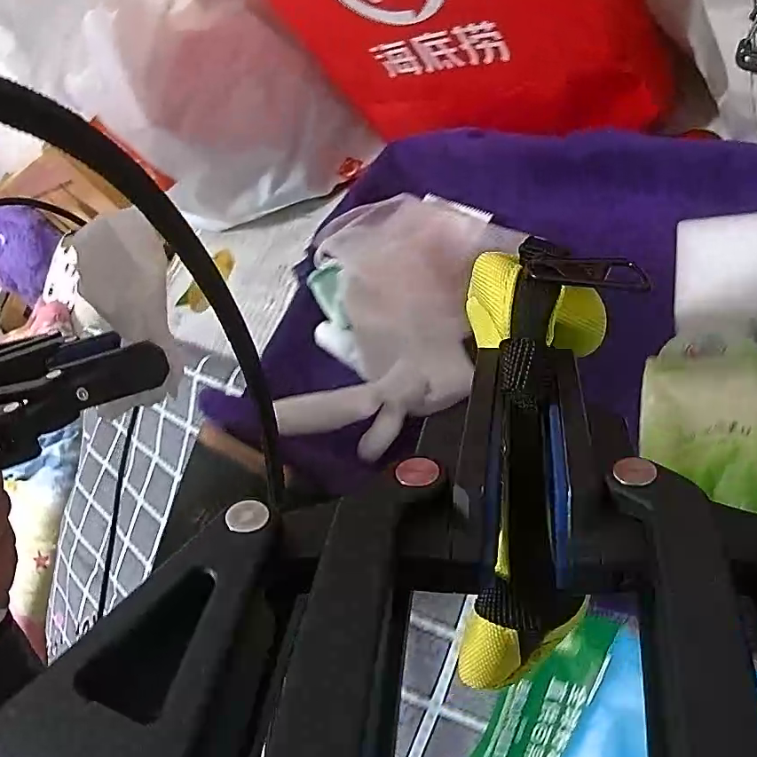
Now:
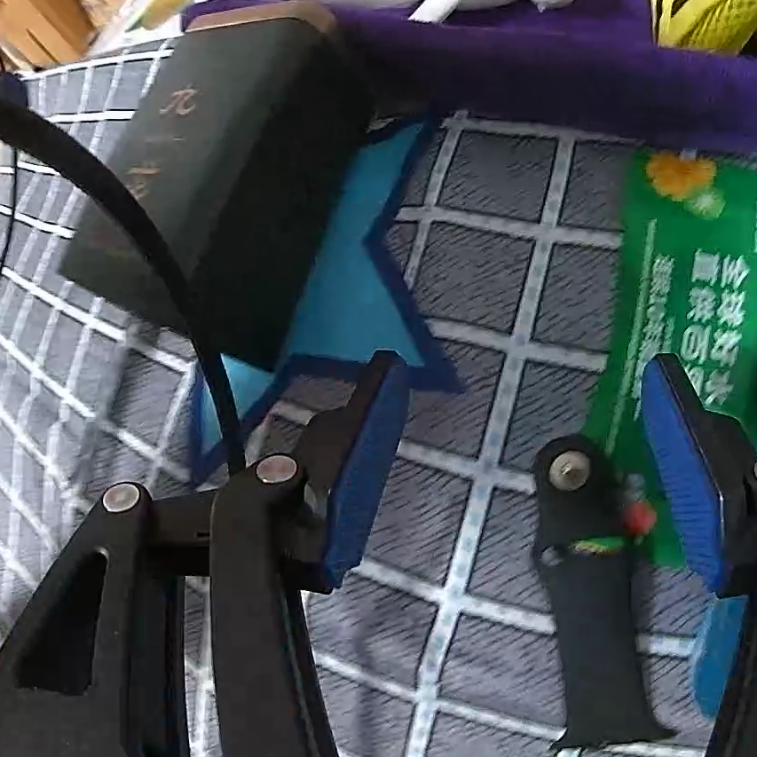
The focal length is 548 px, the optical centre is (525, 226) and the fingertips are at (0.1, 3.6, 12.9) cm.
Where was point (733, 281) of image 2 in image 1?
[576, 701]
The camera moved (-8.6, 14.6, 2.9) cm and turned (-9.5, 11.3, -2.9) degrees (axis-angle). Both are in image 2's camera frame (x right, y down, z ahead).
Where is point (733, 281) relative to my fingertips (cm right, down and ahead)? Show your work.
Same point in image 1: (576, 701)
Lens distortion: large, but it mostly cancels out here
Corrected for the turn = (576, 701) rotated by (9.5, -11.3, 2.9) degrees = (448, 562)
Parallax in x = 448 − 733 = -285 px
Pixels from centre = 448 − 525 = -77 px
Depth = (focal length × move right − pixels from centre × move ahead) / parallax = (548 × (-8.6) − (-77) × 2.9) / (-285) = (-4712.8 − (-223.3)) / (-285) = -4489.5 / (-285) = 15.8 cm
Right of the camera ≈ 6.3 cm
Down from the camera ≈ 1.7 cm
Offset = (right, down, depth) − fingertips = (6.3, 1.7, 15.8) − (0.1, 3.6, 12.9) = (6.2, -1.9, 2.9) cm
Between the fingers? no
